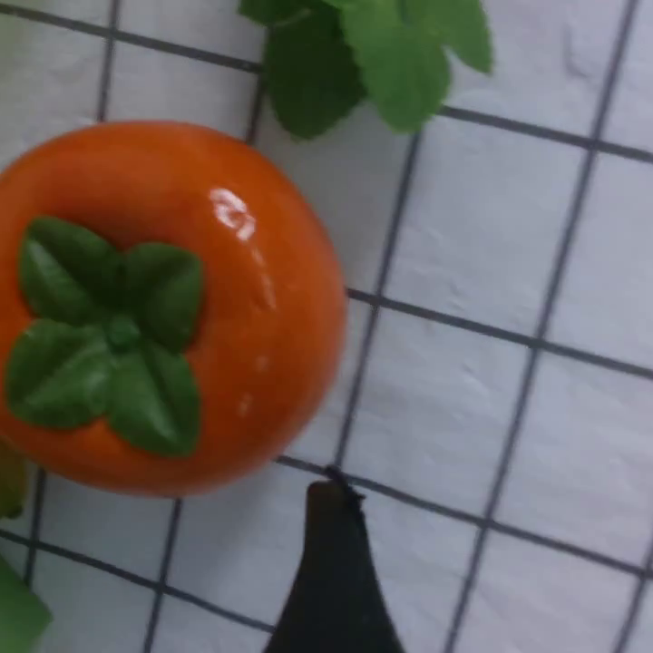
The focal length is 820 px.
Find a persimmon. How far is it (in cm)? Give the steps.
Position in the image: (167, 184)
Edge pixels: (134, 493), (159, 123)
Size in the image = √((159 - 134)² + (493 - 123)²) = 371 px
Actual size ≈ 7.4 cm
Distance from the camera = focal length × actual size / size in the image = 820 × 7.4 / 371 = 16.4 cm
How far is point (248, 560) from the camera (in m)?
0.222
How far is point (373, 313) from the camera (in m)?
0.205
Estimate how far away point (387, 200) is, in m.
0.201
